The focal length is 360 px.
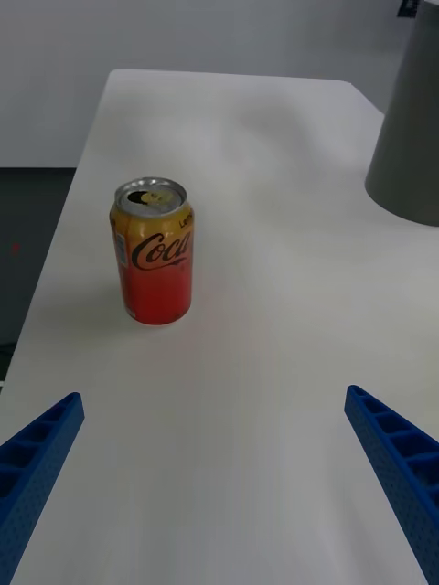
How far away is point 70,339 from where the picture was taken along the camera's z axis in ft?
1.05

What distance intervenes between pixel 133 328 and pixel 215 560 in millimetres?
191

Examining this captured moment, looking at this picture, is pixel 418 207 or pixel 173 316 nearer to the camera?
pixel 173 316

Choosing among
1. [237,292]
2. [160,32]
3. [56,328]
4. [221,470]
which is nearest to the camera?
[221,470]

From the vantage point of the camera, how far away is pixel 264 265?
16.37 inches

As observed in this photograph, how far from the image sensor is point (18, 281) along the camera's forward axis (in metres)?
1.48

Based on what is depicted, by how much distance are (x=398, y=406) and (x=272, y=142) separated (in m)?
0.53

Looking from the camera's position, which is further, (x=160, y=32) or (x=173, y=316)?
(x=160, y=32)

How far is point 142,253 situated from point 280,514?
20.7 centimetres

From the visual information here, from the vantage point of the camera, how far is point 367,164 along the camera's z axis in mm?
623

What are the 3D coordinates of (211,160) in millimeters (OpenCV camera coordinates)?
(-7, -221, 588)

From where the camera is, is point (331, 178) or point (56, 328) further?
point (331, 178)

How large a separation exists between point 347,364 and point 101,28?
1.84 meters

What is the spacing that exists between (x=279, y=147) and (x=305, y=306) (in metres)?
0.39

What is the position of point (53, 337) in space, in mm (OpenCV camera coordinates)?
(-145, 38, 319)

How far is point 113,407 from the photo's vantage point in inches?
10.93

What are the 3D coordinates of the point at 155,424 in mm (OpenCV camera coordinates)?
(-46, 98, 272)

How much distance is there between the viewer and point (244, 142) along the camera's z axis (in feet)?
2.15

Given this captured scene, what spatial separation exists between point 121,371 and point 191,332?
0.07m

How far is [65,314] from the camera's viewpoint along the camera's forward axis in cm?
33.8

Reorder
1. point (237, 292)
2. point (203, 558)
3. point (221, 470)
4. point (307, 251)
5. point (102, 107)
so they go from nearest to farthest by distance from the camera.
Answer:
1. point (203, 558)
2. point (221, 470)
3. point (237, 292)
4. point (307, 251)
5. point (102, 107)

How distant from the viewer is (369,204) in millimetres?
531

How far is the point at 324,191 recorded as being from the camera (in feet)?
1.81
